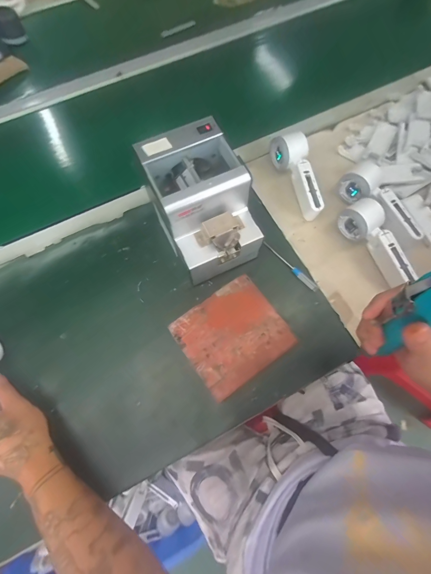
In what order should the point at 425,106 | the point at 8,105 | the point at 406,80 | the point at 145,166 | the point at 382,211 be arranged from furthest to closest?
1. the point at 8,105
2. the point at 406,80
3. the point at 425,106
4. the point at 382,211
5. the point at 145,166

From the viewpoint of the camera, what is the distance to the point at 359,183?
1.555 ft

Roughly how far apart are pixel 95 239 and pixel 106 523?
40.8 centimetres

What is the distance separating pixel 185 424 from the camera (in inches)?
15.82

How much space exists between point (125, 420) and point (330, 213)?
49.1 cm

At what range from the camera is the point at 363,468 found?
0.359 metres

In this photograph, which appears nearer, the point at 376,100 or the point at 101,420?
the point at 101,420

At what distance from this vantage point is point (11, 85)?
0.666 metres

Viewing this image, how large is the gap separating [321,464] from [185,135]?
1.793 ft

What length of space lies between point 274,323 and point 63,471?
333 mm

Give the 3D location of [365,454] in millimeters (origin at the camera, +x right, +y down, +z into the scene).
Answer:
(209, 233, 381)

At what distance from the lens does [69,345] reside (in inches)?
17.10

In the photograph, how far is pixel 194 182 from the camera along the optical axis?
383 millimetres

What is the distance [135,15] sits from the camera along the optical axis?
30.23 inches

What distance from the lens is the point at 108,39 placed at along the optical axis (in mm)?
798

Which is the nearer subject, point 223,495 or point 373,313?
point 373,313

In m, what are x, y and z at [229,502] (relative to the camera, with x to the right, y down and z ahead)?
(0.026, 0.387, 0.491)

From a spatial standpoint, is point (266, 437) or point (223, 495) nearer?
point (223, 495)

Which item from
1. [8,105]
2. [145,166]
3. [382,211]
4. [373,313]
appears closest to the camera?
[373,313]

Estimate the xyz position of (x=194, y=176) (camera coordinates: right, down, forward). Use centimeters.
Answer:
(-2.8, -15.3, 38.0)

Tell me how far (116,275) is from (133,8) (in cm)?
80.3

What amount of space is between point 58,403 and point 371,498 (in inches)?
16.79

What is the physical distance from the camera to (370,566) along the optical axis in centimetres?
24.4
